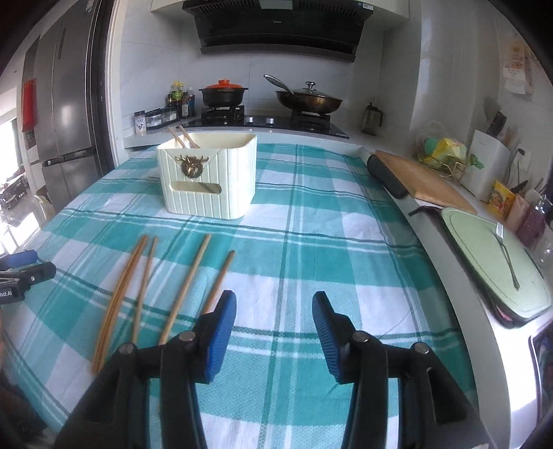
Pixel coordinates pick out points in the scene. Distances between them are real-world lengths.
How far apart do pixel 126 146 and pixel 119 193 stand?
544 mm

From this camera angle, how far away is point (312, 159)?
0.654 meters

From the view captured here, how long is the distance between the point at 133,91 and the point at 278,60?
0.819m

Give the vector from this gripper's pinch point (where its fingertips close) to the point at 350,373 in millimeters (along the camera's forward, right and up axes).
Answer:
(-67, 27, -12)

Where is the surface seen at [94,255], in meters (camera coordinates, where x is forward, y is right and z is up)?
(0.261, -0.298, -0.027)

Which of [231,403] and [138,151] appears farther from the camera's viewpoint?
[138,151]

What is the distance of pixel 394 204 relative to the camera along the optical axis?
0.453m

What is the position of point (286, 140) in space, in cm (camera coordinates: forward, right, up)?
(71.3, 4.9, 36.0)

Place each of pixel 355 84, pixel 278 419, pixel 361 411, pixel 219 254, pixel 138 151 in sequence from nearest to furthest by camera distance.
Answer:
1. pixel 361 411
2. pixel 278 419
3. pixel 219 254
4. pixel 138 151
5. pixel 355 84

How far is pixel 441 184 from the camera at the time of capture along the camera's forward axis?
1.380ft

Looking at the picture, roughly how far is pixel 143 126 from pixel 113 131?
156mm

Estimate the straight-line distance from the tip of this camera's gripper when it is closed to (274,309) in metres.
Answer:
0.110

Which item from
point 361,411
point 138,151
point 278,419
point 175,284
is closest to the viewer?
point 361,411

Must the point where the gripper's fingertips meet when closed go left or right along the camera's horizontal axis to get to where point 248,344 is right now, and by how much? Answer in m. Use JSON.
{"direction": "left", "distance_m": 0.026}

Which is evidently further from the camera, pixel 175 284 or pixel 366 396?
pixel 175 284

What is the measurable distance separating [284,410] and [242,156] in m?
0.321

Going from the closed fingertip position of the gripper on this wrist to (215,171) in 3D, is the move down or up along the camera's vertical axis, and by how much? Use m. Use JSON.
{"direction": "up", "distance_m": 0.138}

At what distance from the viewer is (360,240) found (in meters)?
0.336

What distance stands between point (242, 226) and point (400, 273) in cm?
26.2

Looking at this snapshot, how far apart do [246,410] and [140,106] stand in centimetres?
121.3

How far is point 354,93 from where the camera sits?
990mm

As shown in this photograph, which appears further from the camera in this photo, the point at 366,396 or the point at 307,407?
the point at 307,407

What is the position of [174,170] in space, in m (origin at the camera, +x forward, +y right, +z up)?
(0.307, -0.160, 0.112)

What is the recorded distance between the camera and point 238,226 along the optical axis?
344 mm

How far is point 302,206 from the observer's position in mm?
402

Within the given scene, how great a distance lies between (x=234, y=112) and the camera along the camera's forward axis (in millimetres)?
888

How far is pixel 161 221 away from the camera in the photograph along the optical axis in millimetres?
343
